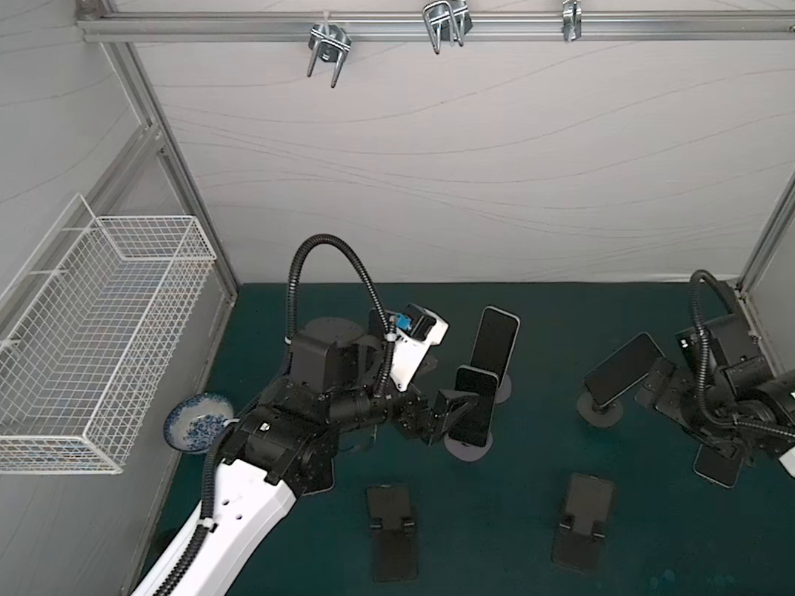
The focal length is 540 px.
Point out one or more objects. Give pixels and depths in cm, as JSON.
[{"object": "back right round stand", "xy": [606, 415], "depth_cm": 103.1}, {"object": "back centre phone", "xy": [498, 332], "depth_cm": 97.2}]
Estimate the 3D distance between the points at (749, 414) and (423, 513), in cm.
57.5
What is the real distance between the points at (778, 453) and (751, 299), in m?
0.899
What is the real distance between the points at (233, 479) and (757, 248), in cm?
115.6
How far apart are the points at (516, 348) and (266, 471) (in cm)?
56.7
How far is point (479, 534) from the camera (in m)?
0.883
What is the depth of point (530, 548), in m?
0.867
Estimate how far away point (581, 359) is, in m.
0.978
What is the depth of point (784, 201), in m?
1.093
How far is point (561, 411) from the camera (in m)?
1.038
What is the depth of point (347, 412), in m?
0.574
